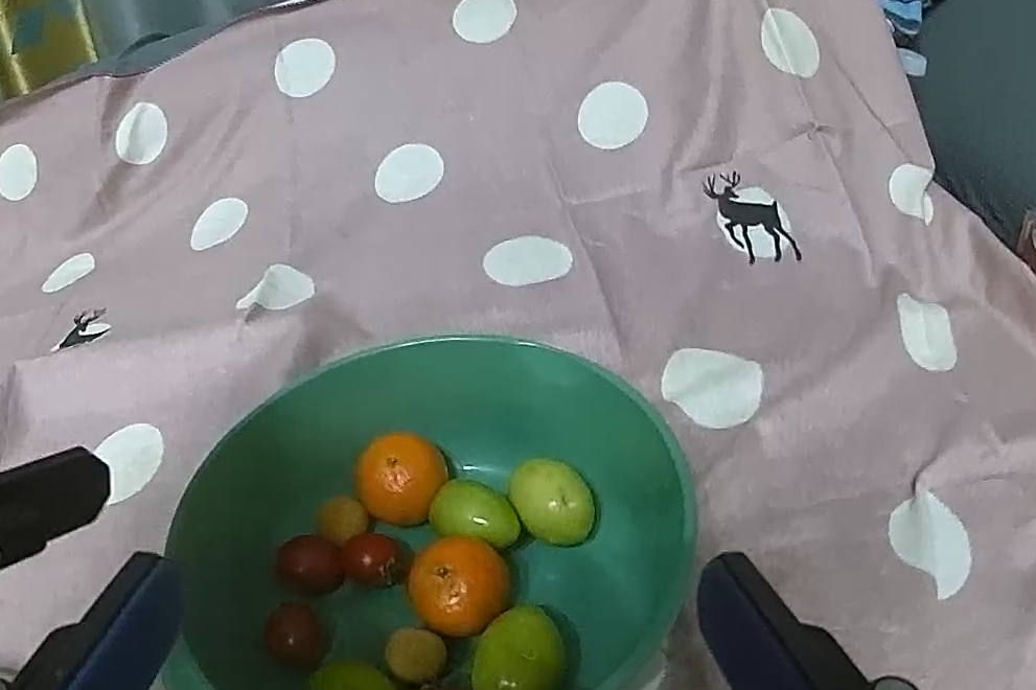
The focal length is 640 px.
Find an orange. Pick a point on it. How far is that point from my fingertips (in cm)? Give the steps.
Where the fingertips would meet: pixel (452, 554), depth ≈ 12.9 cm
Orange: pixel (457, 580), depth ≈ 24.7 cm
Ahead = object depth - fingertip depth = 24.7 - 12.9 = 11.8 cm
Right of the fingertips ≈ 0.3 cm
Down from the fingertips ≈ 4.4 cm
Total distance = √(ahead² + right² + down²) = √(11.8² + 0.3² + 4.4²) = 12.6 cm
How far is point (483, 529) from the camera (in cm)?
27.8
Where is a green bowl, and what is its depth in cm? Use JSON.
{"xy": [498, 400], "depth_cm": 30.9}
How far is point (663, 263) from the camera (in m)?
0.455
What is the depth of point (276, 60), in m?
0.616
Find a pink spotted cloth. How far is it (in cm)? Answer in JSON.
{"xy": [963, 486], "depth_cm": 27.3}
